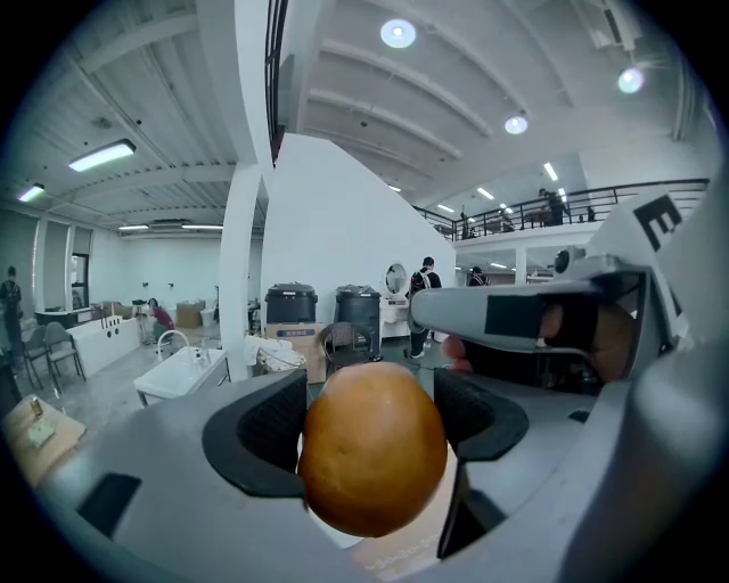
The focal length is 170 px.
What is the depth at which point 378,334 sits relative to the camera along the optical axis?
7.292ft

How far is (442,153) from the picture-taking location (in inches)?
199.44

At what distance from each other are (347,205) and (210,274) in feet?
14.225

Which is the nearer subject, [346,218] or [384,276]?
[346,218]

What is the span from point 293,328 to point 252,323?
1.859 metres

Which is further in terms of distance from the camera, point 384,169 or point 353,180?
point 384,169

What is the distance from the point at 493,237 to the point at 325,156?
15.769 ft

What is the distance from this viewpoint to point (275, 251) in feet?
7.411

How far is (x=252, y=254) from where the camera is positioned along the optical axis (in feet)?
13.508

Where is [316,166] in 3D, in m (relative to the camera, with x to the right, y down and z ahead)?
(-0.840, -1.994, 2.364)

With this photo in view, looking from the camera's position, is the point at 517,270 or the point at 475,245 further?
the point at 475,245

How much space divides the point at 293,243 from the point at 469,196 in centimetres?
809.2

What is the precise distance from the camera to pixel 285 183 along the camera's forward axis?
2216 millimetres

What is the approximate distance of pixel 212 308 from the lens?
3596mm

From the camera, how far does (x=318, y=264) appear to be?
8.230 ft

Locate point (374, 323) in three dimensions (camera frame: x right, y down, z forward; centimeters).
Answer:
(7.5, 42.9, 216.4)

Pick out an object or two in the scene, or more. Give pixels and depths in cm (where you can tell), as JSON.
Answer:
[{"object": "food", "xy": [371, 446], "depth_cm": 8.6}, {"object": "grey bar", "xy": [514, 319]}]

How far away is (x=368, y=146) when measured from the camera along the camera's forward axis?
197.28 inches
